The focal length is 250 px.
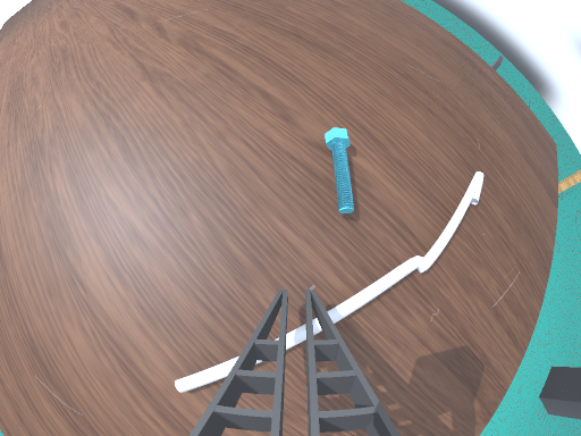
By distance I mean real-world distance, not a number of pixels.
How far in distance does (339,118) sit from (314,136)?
24 millimetres

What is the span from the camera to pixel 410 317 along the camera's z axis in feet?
0.362

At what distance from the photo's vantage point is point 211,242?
4.39 inches

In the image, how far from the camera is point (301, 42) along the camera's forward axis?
0.172m

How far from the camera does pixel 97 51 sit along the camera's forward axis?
0.152 metres

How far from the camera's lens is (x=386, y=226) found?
12.5cm

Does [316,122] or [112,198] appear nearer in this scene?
[112,198]

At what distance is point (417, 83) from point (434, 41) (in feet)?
0.458

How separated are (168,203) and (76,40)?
0.968ft

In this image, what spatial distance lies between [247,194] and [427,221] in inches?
4.06

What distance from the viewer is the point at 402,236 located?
12.4 cm

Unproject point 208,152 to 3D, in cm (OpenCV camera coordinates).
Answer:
(-4.5, -3.6, 12.6)

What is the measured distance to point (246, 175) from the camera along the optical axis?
0.125 metres

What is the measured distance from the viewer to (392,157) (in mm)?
141

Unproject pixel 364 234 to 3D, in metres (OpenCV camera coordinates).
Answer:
(0.038, 0.008, 0.122)

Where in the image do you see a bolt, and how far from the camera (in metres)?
(342, 170), 0.122 metres

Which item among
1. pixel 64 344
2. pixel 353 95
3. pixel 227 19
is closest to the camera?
pixel 64 344

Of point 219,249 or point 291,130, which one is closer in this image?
point 219,249
